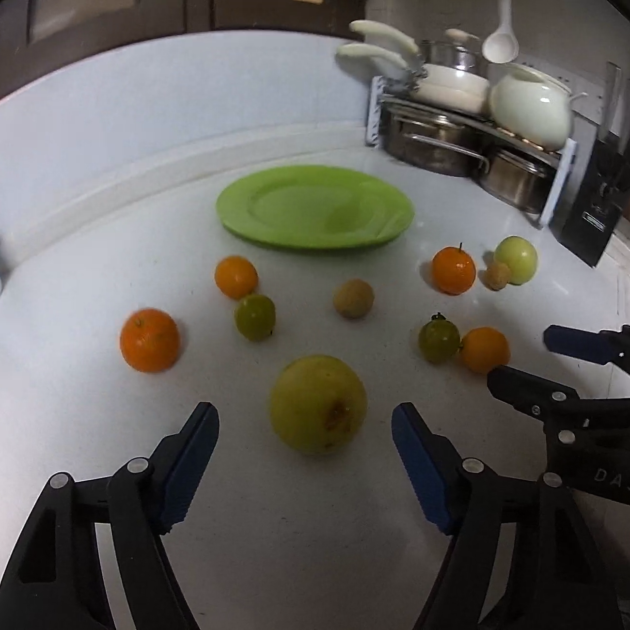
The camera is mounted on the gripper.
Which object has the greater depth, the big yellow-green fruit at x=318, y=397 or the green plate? The green plate
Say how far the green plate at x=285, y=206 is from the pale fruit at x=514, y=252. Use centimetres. ~25.1 centimeters
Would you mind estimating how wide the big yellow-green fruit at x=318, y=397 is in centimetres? ~4.3 centimeters
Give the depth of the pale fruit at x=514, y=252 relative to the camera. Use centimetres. ~23.0 centimeters
